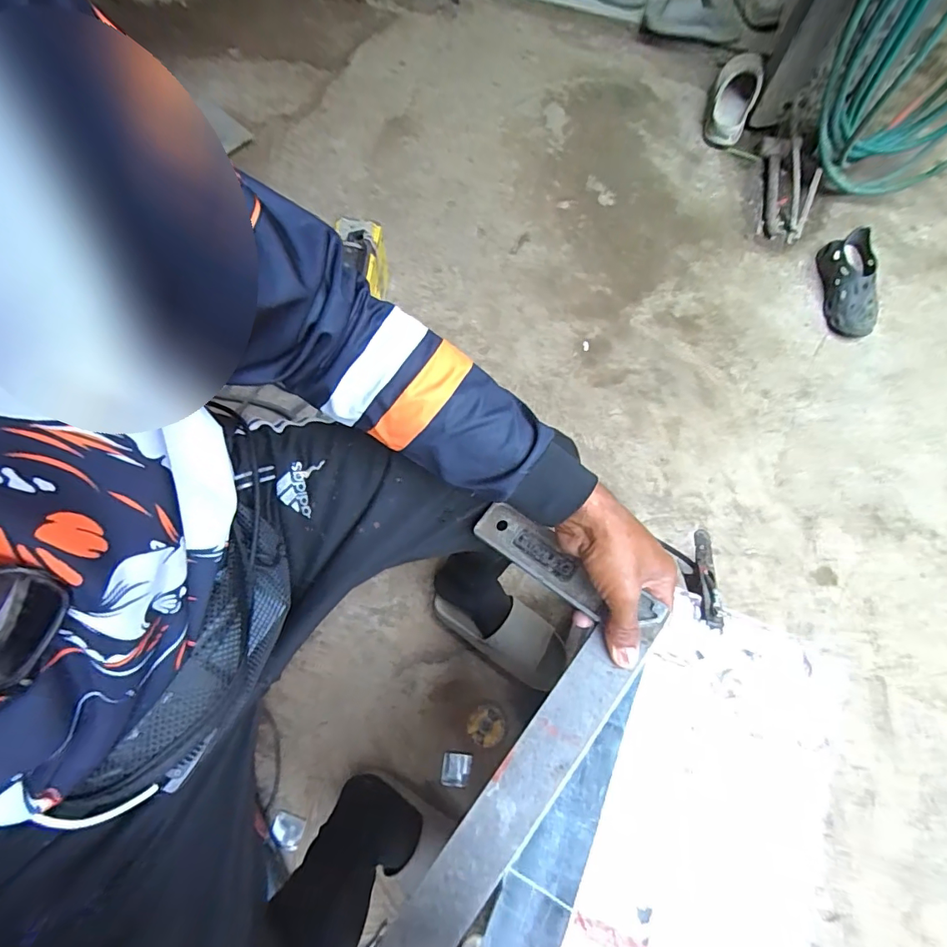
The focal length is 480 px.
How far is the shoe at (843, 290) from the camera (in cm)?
119.6
